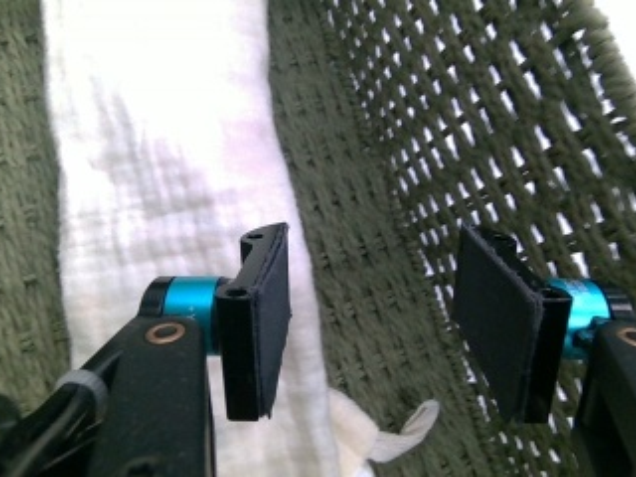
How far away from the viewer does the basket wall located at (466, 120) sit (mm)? 151
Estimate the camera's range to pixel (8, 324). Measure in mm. 147
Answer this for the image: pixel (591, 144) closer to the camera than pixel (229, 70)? yes
